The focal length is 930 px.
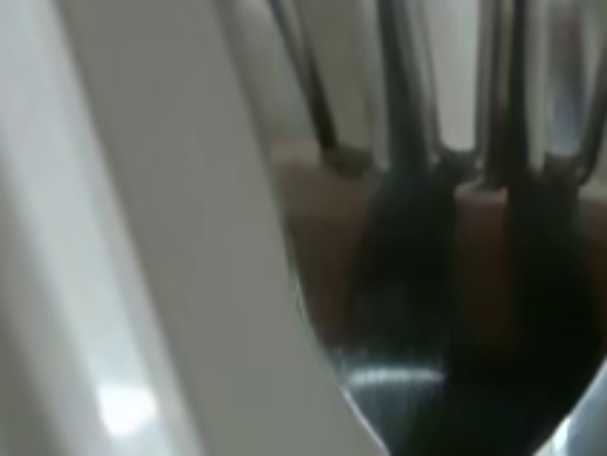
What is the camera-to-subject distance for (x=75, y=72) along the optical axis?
0.624 feet

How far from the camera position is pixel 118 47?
184 mm

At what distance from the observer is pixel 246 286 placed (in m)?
0.19

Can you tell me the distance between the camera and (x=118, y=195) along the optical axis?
0.638 ft

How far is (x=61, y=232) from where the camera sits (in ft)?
0.67

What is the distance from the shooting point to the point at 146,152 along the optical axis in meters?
0.19

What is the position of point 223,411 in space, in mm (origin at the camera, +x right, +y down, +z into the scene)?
(-16, 38, 199)

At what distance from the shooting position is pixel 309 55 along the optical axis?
165 mm

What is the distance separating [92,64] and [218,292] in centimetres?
5.1

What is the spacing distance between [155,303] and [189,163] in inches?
1.27

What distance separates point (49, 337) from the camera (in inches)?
8.40

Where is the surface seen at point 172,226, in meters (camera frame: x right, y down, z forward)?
(-0.025, 0.000, 0.191)

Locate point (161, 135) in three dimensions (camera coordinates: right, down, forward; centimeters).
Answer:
(-2.7, -1.8, 18.6)

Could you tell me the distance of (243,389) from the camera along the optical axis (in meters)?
0.20
